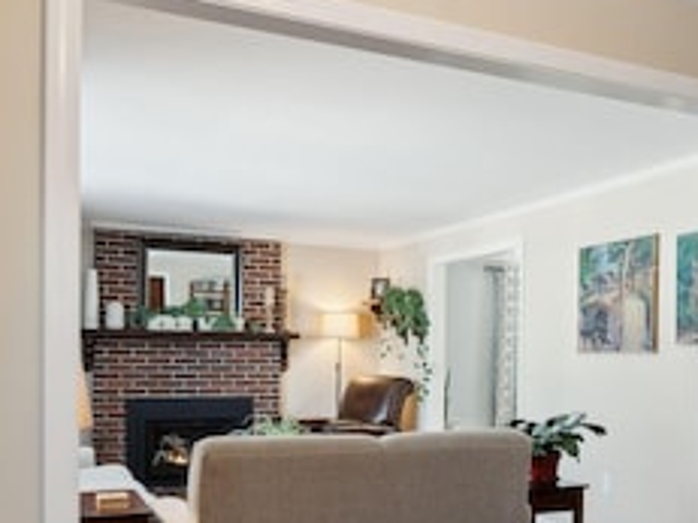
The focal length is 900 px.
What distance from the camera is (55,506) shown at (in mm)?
2002

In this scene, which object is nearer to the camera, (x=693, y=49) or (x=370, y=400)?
(x=693, y=49)

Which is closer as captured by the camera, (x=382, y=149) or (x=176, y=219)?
(x=382, y=149)

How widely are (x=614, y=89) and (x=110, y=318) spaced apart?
5491mm

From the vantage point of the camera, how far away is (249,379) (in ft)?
25.6

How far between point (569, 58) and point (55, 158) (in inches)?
52.1

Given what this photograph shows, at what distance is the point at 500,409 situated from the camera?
7.28 meters

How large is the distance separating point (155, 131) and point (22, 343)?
287cm

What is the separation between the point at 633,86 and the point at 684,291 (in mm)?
2401

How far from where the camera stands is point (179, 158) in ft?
17.5

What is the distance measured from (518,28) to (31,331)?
1.42m

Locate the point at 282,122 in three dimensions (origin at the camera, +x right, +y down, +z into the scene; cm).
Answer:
(-27, -62, 445)

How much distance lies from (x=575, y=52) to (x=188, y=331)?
17.9 feet

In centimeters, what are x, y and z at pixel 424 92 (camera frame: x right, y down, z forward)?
(34, -69, 387)

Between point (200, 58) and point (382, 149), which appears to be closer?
point (200, 58)

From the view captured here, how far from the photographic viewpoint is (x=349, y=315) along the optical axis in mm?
8084

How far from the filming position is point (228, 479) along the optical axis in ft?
10.1

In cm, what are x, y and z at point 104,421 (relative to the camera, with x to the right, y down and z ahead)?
(-182, 127, 736)

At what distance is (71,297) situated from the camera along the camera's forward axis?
2.06m

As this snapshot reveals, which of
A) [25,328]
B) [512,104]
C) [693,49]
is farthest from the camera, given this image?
[512,104]

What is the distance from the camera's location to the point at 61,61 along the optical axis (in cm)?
209

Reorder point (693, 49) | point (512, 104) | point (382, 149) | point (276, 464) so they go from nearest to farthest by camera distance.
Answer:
point (693, 49), point (276, 464), point (512, 104), point (382, 149)

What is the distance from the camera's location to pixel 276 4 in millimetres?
2255
